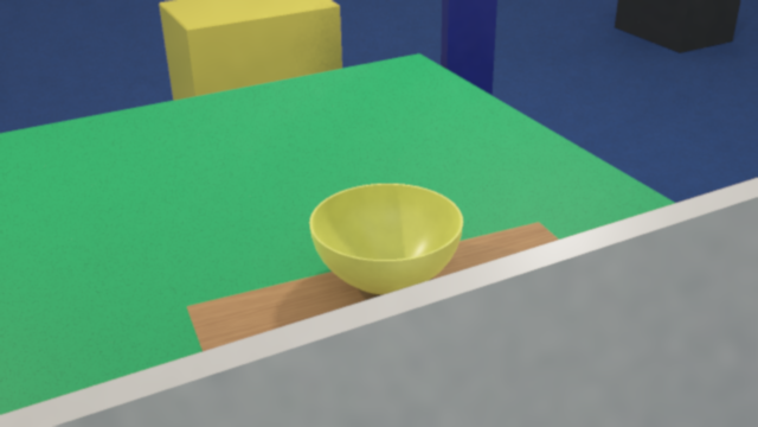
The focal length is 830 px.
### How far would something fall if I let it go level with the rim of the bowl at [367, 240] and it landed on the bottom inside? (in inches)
3.7

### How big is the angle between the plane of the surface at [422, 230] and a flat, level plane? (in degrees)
53

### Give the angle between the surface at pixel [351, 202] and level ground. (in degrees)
78

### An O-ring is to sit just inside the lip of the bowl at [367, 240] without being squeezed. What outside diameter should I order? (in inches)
7.9

